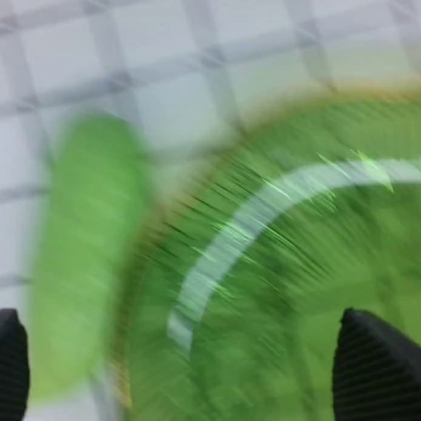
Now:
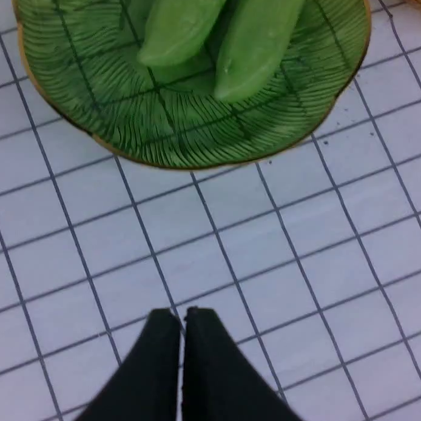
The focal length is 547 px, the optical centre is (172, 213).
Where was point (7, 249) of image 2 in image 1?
out of view
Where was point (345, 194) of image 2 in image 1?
out of view
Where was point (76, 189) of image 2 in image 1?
out of view
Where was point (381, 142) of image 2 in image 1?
out of view
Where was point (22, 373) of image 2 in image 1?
out of view
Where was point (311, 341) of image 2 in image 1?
out of view
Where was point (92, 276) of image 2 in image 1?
out of view
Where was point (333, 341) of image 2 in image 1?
out of view
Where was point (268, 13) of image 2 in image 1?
out of view
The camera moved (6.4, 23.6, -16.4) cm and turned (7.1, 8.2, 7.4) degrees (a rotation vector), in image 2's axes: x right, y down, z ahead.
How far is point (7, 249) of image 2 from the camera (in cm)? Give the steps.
In image 1: out of view, so can't triangulate
Depth ≈ 37.5 cm
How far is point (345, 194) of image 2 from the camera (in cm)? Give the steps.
In image 1: out of view, so can't triangulate
Depth ≈ 40.9 cm
